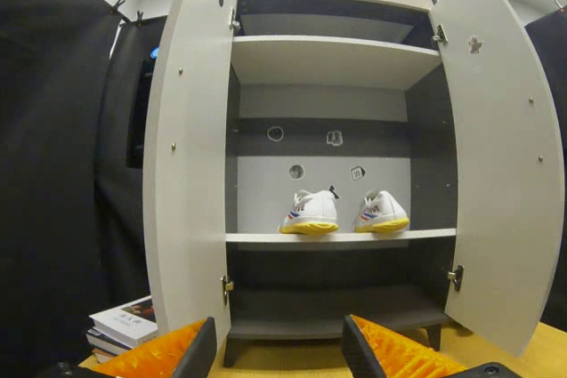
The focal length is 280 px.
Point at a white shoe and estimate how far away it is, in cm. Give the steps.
Location: (311, 219)
Endpoints: (289, 213), (336, 211)
Size in the image = √((336 − 289)² + (213 − 211)²) = 47 px
Physical size ≈ 7.5 cm
Depth = focal length × physical size ÷ size in the image = 280 × 7.5 ÷ 47 = 44.7 cm
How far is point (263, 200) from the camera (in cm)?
61.2
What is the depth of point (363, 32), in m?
0.583
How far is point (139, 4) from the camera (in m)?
0.863
